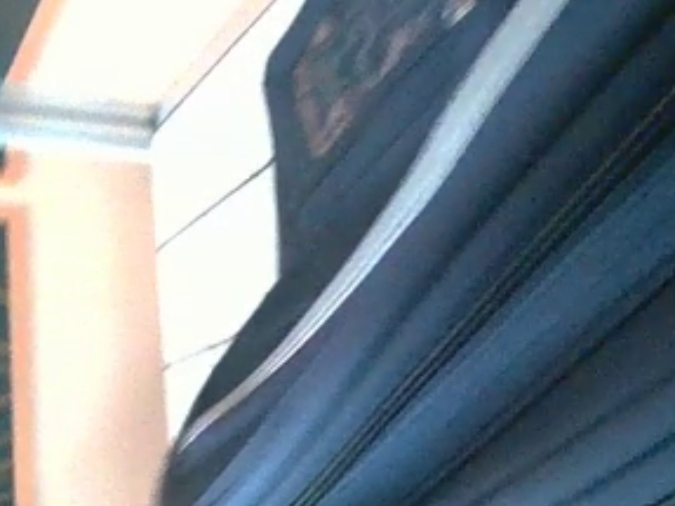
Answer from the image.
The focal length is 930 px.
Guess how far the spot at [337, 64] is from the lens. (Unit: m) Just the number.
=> 0.393
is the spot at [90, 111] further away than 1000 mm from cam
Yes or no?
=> No
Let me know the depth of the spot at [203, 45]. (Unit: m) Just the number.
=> 0.726
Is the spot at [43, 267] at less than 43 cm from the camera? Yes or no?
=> No
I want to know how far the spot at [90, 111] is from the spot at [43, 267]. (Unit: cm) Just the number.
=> 14.4
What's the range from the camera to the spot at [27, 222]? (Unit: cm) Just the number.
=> 83.2
